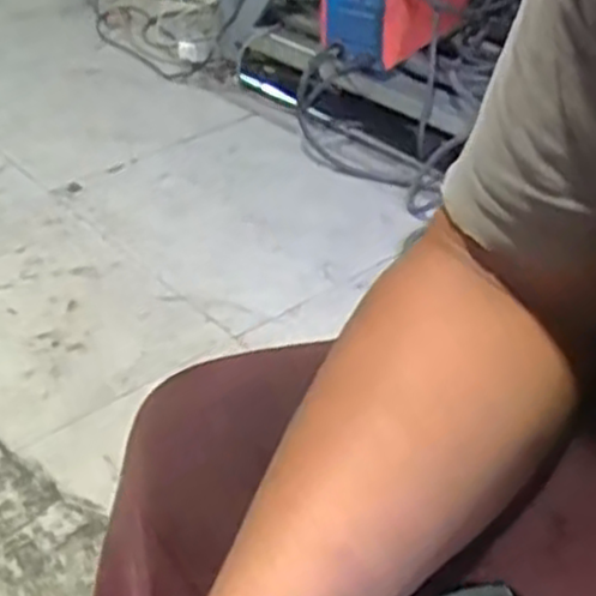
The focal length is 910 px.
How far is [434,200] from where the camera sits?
161.5cm

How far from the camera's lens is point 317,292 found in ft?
4.72

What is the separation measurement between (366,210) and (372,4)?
0.36m

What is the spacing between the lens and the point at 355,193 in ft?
5.50

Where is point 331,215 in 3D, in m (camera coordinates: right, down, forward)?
(0.060, -0.149, 1.637)

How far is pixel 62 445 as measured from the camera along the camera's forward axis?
3.949ft

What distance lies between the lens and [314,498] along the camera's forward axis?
1.200ft

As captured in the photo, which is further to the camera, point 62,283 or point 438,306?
point 62,283

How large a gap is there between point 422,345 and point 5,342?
3.573 ft

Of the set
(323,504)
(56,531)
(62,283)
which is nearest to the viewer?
(323,504)

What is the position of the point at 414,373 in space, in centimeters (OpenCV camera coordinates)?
(5.0, 3.2, 39.2)

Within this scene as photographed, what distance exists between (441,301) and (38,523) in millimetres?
844

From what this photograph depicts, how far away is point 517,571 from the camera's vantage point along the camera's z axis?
1.340 ft

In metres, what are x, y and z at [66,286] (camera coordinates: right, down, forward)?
(-0.381, -0.020, 1.472)

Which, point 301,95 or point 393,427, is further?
point 301,95

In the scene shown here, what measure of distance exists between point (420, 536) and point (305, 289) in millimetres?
1075

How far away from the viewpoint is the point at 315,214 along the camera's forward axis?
5.380 feet

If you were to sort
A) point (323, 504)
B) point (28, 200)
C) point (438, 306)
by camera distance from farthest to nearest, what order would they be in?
point (28, 200) → point (438, 306) → point (323, 504)

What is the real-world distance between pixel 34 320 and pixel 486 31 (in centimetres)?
98.6

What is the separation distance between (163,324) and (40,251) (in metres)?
0.30

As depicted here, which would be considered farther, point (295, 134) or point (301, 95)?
point (295, 134)

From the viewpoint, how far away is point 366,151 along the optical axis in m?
1.74

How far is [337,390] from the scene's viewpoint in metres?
0.40
